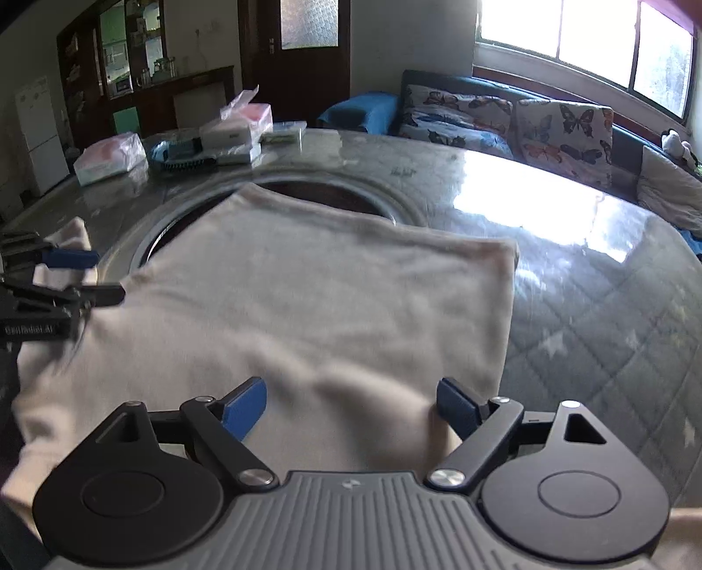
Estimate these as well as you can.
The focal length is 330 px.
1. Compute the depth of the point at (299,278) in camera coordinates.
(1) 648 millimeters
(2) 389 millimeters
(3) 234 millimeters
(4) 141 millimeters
3
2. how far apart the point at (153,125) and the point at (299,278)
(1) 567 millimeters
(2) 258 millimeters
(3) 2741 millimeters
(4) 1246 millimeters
3
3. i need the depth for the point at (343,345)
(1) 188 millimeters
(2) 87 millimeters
1
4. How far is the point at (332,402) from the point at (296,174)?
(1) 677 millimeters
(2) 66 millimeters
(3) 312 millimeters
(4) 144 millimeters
3
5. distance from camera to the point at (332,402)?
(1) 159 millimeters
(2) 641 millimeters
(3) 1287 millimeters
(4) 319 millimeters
1
